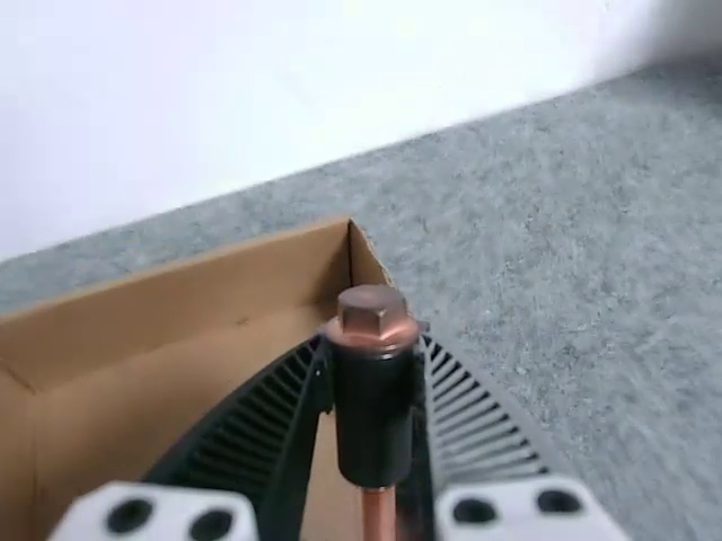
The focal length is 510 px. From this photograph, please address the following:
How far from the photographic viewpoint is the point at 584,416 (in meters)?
0.217

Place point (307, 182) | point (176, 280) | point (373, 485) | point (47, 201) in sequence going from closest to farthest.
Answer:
point (373, 485), point (176, 280), point (47, 201), point (307, 182)

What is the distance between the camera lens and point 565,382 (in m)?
0.227

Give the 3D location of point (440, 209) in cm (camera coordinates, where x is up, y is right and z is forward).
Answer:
(3.5, 4.6, 29.6)

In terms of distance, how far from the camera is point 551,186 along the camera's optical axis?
0.309m

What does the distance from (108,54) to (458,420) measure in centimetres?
21.6

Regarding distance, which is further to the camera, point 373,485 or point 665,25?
point 665,25

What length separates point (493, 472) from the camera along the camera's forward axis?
8.2cm

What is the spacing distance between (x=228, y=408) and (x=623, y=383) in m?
0.191

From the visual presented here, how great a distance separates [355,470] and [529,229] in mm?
202

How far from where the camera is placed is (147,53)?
22.8 centimetres

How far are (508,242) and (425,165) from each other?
0.252 ft

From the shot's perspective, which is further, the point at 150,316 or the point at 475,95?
the point at 475,95

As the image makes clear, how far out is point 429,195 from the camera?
303 millimetres

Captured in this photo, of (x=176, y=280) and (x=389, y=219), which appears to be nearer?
(x=176, y=280)

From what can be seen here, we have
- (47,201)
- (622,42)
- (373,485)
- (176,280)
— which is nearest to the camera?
(373,485)

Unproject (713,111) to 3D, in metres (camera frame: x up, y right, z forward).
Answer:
(0.113, 0.250, 0.361)

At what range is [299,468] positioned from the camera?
0.100 metres

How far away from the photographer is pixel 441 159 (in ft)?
1.064

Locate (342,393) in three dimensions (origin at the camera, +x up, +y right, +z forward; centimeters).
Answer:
(-2.9, -0.4, 12.0)

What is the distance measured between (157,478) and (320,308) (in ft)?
0.550

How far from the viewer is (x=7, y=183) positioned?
0.791ft

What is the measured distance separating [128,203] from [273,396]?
21.3cm
